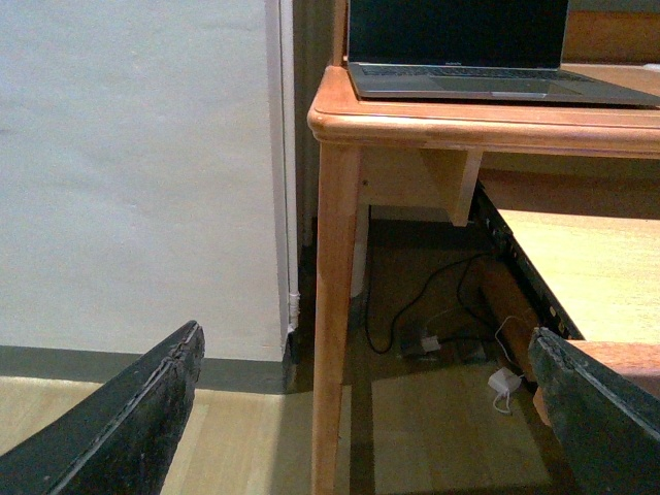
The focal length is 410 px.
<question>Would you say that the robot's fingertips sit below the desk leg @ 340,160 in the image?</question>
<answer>yes</answer>
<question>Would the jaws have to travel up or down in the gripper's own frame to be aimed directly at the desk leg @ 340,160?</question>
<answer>down</answer>
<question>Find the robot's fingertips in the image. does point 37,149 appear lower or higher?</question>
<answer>higher</answer>
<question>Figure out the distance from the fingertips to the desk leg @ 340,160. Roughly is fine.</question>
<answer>0.28 metres</answer>
